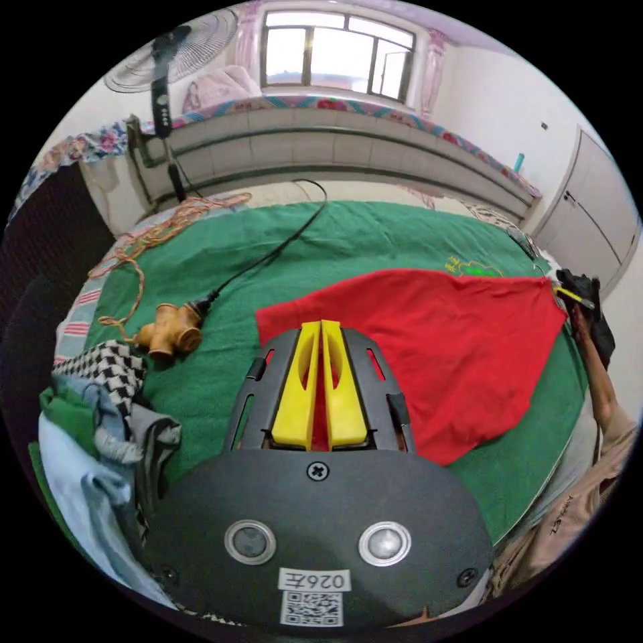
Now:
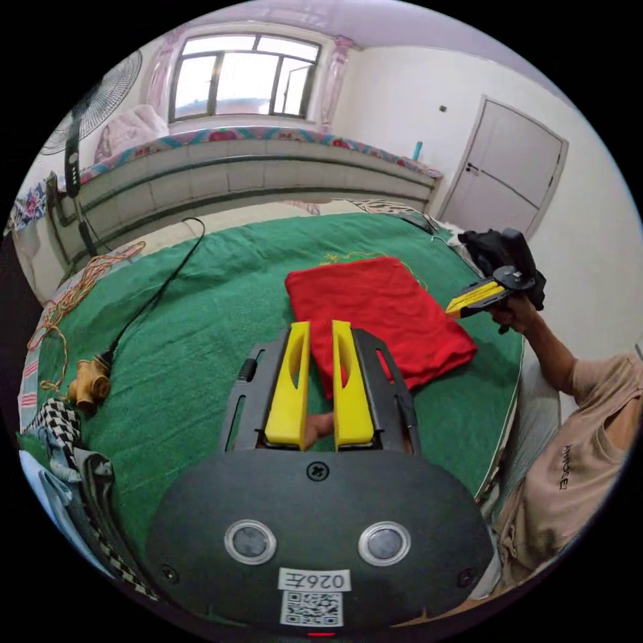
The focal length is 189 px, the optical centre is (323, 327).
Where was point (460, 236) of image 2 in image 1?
[558, 273]
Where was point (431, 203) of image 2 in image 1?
[526, 222]
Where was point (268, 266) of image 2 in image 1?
[396, 252]
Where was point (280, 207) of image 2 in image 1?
[397, 192]
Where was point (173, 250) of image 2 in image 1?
[289, 209]
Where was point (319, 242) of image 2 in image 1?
[444, 241]
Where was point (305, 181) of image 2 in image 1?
[411, 169]
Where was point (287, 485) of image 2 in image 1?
on the gripper
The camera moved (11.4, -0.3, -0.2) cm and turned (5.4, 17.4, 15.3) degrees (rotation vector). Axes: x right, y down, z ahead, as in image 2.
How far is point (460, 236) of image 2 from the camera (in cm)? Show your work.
In image 1: (558, 273)
Lens distortion: too large to triangulate
Depth by eye ≈ 65.9 cm
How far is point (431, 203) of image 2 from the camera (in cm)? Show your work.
In image 1: (526, 222)
Lens distortion: too large to triangulate
Depth by eye ≈ 198.6 cm
